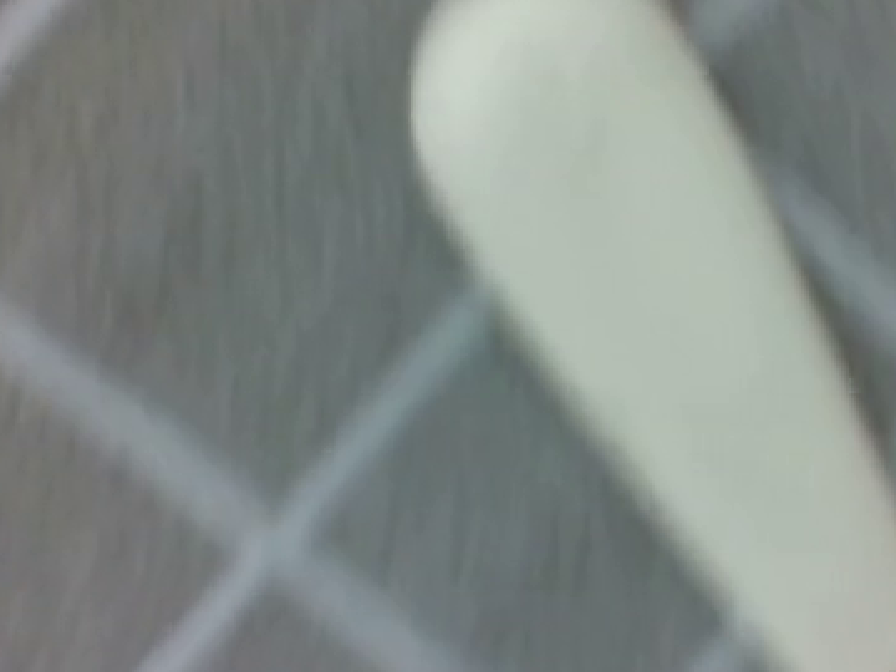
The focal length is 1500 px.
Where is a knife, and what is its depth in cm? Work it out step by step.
Location: (653, 332)
Endpoints: (593, 439), (823, 320)
Apparent size = sqrt((823 - 593)^2 + (439 - 320)^2) = 259 px
Physical size: about 2.2 cm
Distance = focal length * physical size / apparent size = 1500 * 2.2 / 259 = 12.7 cm
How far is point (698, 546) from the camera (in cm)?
13.5
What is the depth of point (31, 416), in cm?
11.9
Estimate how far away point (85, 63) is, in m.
0.113
